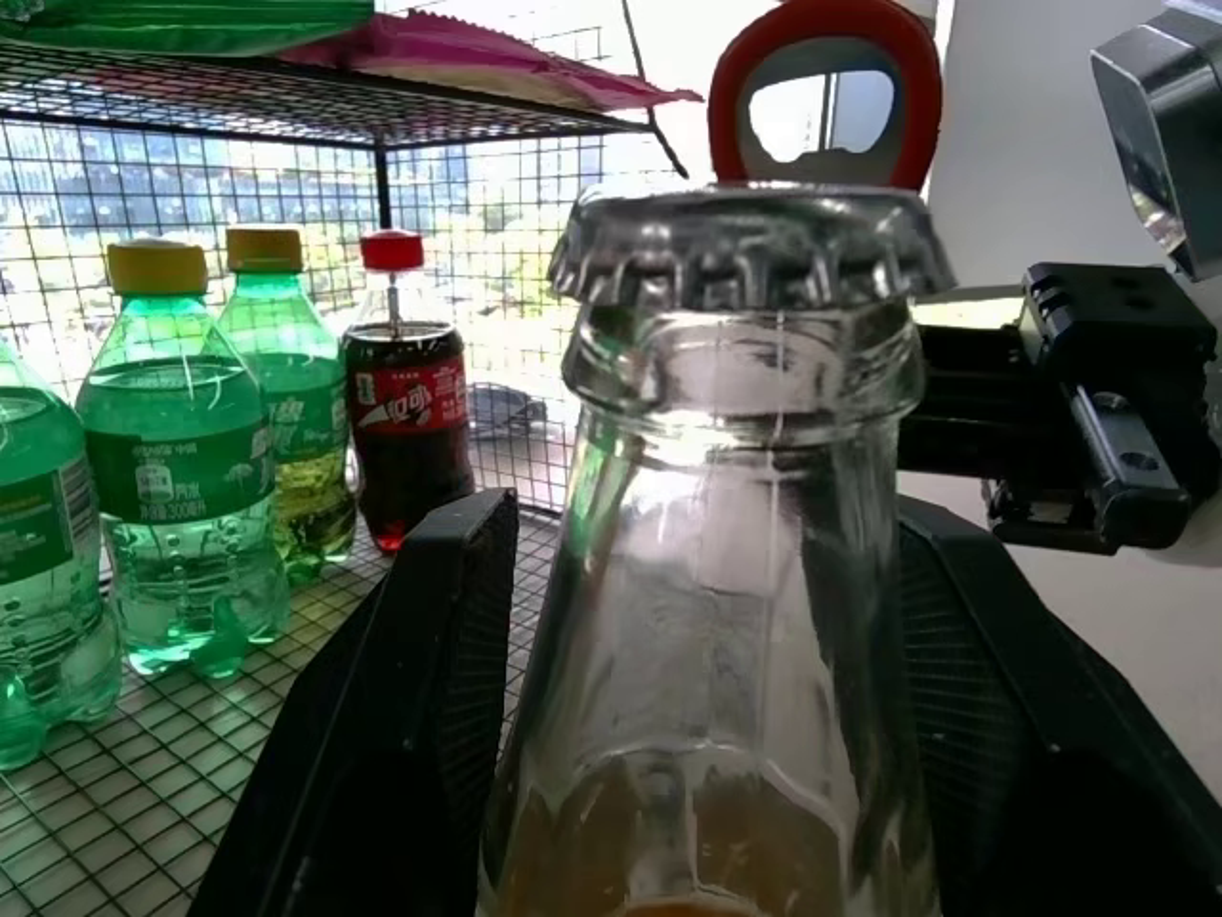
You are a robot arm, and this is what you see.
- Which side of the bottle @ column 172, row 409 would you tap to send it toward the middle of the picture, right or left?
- left
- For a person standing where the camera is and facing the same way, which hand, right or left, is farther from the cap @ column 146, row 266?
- right
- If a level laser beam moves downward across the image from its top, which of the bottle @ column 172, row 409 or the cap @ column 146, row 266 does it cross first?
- the cap
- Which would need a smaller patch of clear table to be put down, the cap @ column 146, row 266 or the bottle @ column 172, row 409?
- the cap
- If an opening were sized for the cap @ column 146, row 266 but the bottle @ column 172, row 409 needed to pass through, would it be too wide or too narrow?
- too narrow
